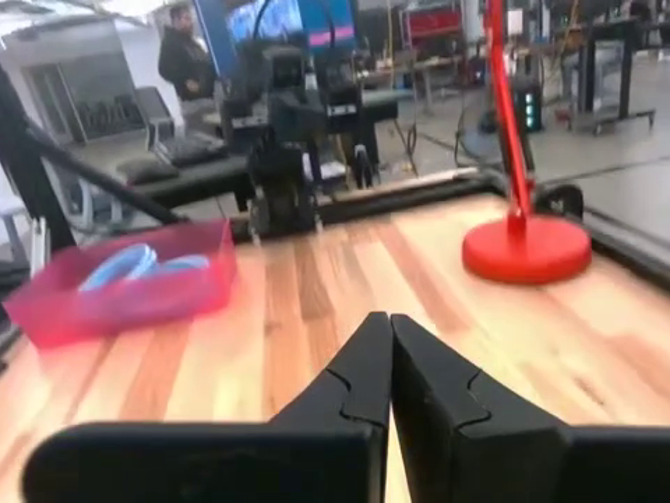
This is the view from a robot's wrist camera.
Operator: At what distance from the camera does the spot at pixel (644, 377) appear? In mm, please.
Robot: 345
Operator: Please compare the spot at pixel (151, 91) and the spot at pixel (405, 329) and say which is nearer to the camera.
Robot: spot at pixel (405, 329)
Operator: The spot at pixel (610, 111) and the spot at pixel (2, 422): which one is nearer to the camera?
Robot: spot at pixel (2, 422)
